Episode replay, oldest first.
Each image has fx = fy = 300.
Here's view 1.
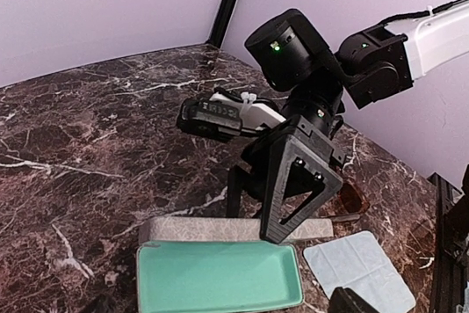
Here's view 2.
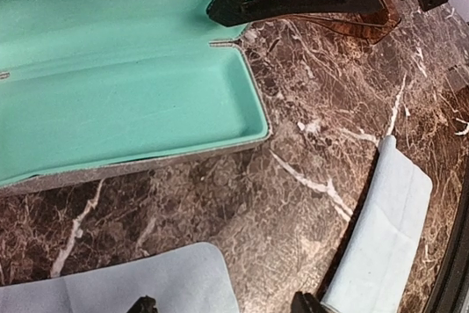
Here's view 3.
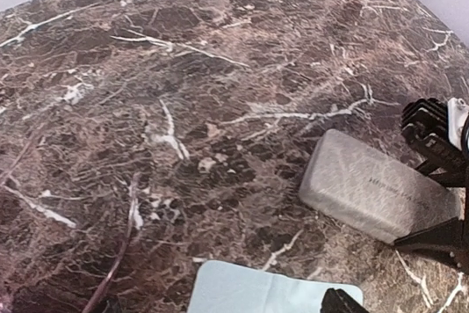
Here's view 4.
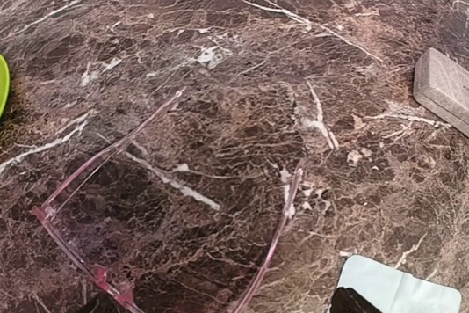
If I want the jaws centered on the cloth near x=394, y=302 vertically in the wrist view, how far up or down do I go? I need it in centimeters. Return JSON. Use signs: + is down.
{"down_cm": 10.3}
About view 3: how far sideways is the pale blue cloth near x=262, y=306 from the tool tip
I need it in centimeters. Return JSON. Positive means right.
{"right_cm": 2.9}
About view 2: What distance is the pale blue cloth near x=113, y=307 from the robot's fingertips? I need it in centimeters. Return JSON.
{"value_cm": 7.3}
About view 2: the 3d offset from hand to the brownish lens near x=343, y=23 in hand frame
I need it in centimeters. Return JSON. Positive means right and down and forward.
{"right_cm": 10.8, "down_cm": -9.4, "forward_cm": 20.4}
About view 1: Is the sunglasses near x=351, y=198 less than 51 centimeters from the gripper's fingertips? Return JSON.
{"value": true}
